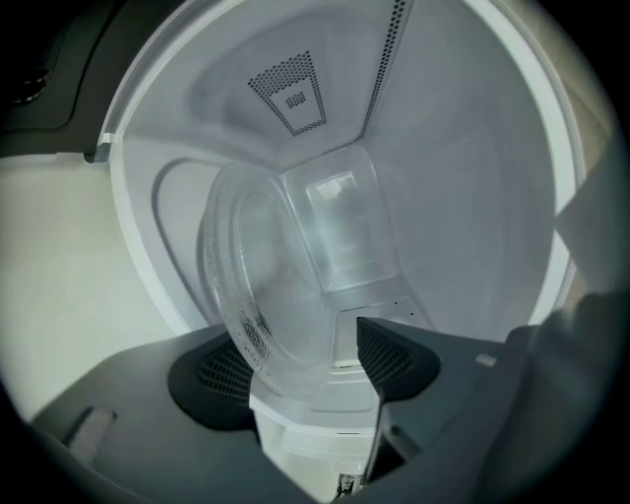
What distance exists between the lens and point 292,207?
0.289 meters

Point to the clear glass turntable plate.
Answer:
(286, 286)

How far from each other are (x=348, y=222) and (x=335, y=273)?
0.361 feet

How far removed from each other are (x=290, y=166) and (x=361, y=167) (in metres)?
0.130

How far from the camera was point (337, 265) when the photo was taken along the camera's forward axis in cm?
31.2

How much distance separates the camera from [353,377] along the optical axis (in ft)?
0.457

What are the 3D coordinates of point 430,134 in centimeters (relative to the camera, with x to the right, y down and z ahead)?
(8.4, -8.4, 7.2)

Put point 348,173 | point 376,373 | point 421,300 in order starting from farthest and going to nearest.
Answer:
point 348,173, point 421,300, point 376,373

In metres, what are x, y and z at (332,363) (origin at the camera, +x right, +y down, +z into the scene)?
(0.026, 0.147, 0.167)

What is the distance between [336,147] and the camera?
22.4cm

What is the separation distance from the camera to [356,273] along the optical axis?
0.990 ft

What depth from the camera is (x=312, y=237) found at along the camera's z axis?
0.304m

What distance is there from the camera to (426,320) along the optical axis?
166mm

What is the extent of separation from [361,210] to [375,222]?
36 mm

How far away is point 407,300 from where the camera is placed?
21.2cm

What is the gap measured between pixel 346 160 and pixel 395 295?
254 mm

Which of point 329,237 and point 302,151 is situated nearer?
point 302,151

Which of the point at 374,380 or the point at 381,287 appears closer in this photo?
the point at 374,380
